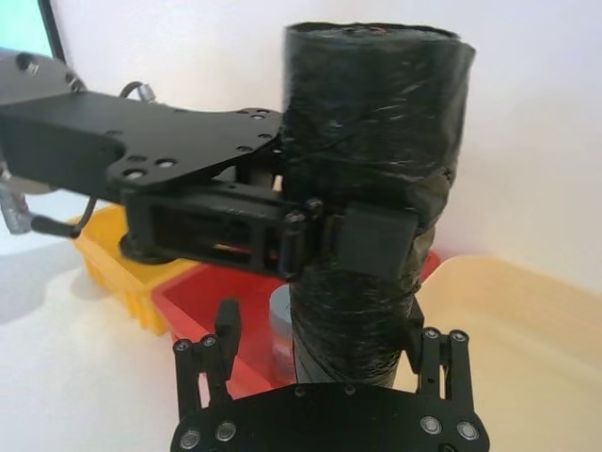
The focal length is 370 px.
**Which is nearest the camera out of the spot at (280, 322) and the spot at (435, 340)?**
the spot at (435, 340)

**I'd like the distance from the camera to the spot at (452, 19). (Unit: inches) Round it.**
13 inches

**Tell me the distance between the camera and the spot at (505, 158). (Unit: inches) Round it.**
13 inches

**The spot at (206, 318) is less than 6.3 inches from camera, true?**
no

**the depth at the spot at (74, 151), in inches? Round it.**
5 inches

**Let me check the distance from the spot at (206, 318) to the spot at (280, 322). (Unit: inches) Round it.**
5 inches

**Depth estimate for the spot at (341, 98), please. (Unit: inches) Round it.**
3 inches

